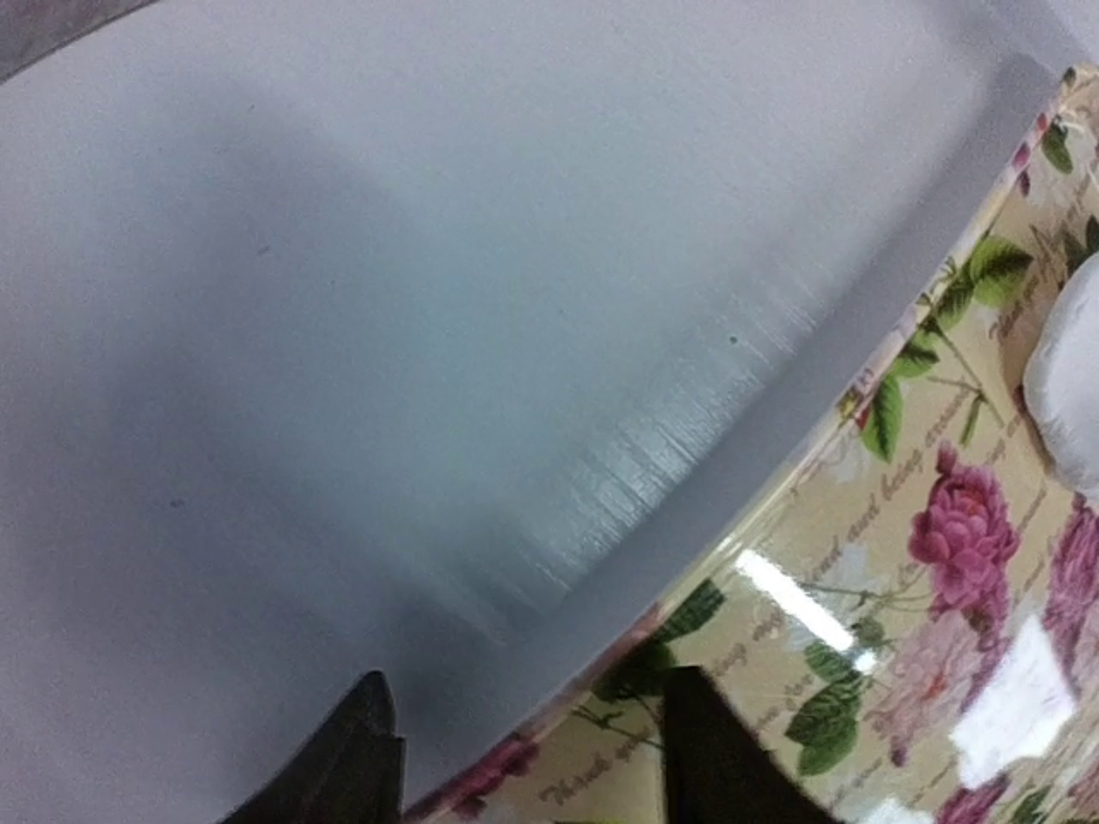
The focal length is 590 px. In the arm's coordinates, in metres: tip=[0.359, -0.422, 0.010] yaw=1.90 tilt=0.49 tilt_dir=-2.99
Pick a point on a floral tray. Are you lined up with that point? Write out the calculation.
Floral tray: pixel (895, 613)
Where the gripper would land: (534, 684)
Gap right in the image ≈ 0.074 m
Gap up in the image ≈ 0.009 m
Image right, in the arm's axes = (cos(yaw), sin(yaw)) = (cos(1.90), sin(1.90)) = (-0.323, 0.946)
Image up, in the arm's axes = (-sin(yaw), cos(yaw)) = (-0.946, -0.323)
Move = gap right × image right + gap up × image up = 0.074 × (-0.323, 0.946) + 0.009 × (-0.946, -0.323) = (-0.032, 0.067) m
New position = tip + move = (0.359, -0.422) + (-0.032, 0.067) = (0.327, -0.355) m
Distance to move = √((-0.032)² + 0.067²) = 0.074 m
Lined up (within 0.02 m)? 0.074 ≥ 0.02, so no
